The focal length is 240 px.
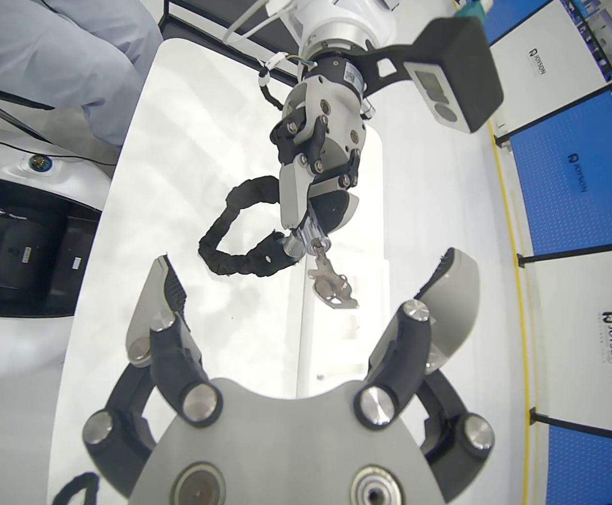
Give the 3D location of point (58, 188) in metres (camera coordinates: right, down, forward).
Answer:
(-0.594, -0.152, 0.498)

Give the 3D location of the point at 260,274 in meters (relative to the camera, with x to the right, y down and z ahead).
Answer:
(-0.041, 0.019, 0.207)

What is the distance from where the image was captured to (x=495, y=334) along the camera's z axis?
198.4 cm

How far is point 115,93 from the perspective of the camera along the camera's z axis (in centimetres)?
46.8

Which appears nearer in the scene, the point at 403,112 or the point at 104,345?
the point at 104,345

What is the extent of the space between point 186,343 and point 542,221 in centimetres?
314.0

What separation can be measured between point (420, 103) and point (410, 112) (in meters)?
0.25

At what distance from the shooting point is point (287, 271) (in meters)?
0.49

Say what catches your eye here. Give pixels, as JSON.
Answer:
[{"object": "key", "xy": [329, 284]}]

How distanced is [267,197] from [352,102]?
116 mm

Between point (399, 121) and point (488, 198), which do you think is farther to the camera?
point (488, 198)

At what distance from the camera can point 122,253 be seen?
35.5 centimetres

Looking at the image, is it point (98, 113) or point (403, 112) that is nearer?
point (98, 113)

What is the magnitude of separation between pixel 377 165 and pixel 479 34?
58.4 cm

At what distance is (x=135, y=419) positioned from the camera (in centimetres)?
6.6

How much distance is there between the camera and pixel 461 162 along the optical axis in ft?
7.31

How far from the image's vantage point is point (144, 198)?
37.8 cm

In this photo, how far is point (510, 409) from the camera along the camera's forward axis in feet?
6.38
